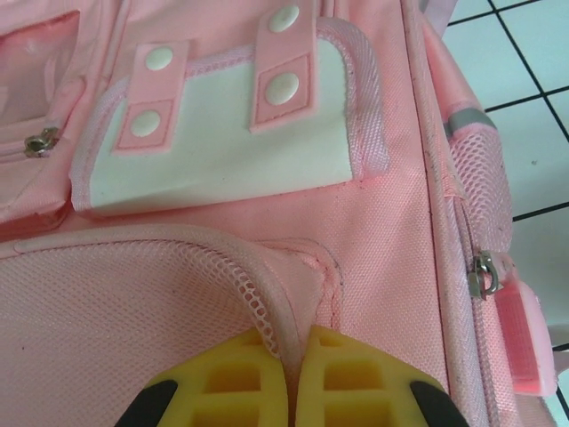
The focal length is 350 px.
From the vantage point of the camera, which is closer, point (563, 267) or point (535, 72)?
point (563, 267)

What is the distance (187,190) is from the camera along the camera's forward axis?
13.2cm

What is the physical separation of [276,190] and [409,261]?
2.05 inches

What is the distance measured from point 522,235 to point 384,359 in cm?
27.4

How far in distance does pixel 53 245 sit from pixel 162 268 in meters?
0.034

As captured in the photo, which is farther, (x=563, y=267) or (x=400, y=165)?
(x=563, y=267)

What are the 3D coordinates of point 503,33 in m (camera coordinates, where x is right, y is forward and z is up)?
(0.214, 0.337, 0.176)

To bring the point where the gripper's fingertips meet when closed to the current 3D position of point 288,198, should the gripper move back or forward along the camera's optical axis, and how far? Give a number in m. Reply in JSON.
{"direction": "forward", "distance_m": 0.037}

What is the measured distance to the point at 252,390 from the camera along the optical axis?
70 millimetres

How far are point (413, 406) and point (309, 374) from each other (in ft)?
0.061

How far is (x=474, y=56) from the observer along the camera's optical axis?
332 millimetres

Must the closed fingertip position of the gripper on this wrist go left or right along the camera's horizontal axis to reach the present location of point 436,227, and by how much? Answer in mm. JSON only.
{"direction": "right", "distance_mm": 50}

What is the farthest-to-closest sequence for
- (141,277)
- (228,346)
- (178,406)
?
(141,277), (228,346), (178,406)

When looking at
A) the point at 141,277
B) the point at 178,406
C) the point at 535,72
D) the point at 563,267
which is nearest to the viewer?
the point at 178,406

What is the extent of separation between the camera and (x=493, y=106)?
1.038 feet

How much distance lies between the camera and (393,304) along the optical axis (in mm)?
109

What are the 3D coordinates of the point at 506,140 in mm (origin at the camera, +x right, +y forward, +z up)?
(196, 306, 65)

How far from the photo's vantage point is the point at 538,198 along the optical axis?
0.290 metres

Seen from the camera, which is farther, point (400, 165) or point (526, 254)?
point (526, 254)

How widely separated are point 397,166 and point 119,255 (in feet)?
0.315

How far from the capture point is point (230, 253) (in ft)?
0.279

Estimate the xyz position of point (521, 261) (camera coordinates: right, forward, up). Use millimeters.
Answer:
(190, 278, -36)

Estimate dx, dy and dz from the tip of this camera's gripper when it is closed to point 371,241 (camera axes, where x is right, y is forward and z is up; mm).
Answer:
(28, 23, 26)

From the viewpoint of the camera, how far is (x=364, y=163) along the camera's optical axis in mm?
123

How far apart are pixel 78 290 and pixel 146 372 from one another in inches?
1.23

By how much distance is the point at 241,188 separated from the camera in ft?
0.426

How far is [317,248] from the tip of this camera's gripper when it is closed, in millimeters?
34
